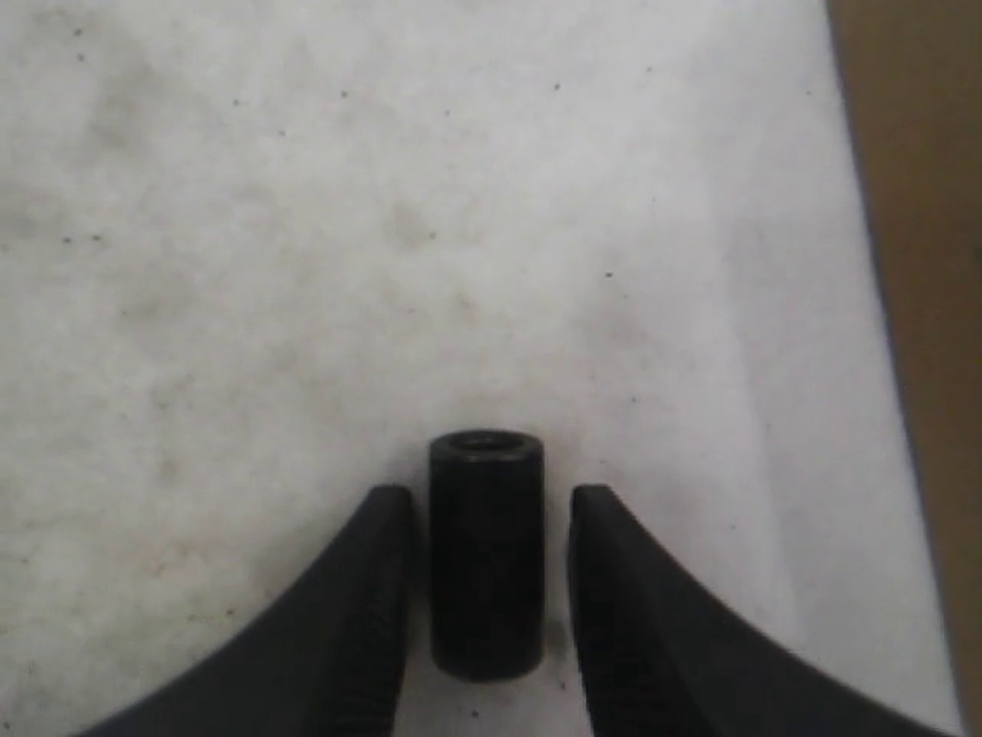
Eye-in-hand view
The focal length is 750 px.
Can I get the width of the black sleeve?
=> 0.016 m.
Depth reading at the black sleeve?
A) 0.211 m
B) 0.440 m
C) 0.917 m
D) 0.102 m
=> D
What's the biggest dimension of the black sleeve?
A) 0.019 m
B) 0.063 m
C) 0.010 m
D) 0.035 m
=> D
